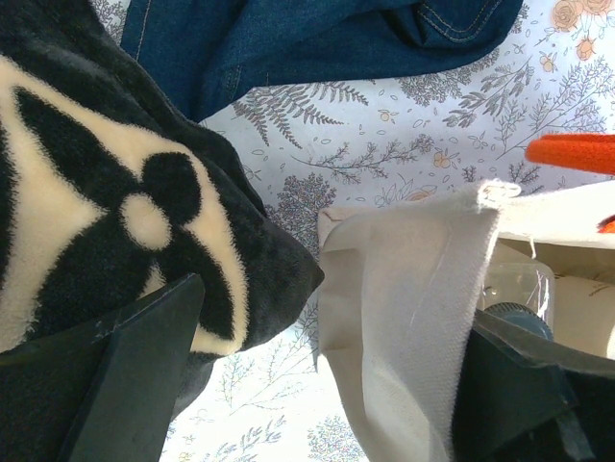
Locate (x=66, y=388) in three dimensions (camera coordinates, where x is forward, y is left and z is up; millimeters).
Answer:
(69, 45, -28)

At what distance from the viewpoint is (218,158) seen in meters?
0.243

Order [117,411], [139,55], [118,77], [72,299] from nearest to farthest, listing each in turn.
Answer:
1. [117,411]
2. [72,299]
3. [118,77]
4. [139,55]

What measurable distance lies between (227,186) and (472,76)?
271 mm

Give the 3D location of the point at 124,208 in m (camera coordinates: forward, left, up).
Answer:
(0.144, 0.072, 0.011)

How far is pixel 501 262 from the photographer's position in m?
0.192

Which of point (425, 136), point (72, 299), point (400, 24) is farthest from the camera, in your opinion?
point (425, 136)

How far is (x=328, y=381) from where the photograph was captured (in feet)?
1.128

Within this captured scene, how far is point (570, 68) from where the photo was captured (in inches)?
14.29

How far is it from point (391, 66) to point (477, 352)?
0.952 feet

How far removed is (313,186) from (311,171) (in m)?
0.013

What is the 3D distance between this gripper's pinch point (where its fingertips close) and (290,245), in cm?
7.9

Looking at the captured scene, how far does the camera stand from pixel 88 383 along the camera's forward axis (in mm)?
76

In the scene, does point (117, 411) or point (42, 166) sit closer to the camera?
point (117, 411)

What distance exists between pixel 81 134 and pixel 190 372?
11.1 centimetres

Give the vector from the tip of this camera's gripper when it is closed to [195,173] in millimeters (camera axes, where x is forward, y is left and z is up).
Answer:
(38, 54, 50)

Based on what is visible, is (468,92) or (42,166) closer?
(42,166)

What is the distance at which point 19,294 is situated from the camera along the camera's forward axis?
0.378 ft

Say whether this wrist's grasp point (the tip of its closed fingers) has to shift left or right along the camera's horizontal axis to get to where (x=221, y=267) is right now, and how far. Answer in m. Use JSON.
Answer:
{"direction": "left", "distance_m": 0.037}

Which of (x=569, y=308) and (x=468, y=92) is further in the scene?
(x=468, y=92)

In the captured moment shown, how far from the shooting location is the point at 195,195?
0.175 metres

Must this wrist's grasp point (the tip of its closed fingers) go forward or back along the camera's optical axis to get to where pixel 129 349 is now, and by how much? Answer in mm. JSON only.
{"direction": "back", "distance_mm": 58}

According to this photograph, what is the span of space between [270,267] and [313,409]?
0.204m

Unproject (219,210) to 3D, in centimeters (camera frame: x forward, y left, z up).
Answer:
(18.3, 4.4, 1.3)

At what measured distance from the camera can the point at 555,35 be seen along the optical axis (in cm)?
35.7

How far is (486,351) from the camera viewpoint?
8.3 centimetres

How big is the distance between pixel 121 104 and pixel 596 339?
0.339 m
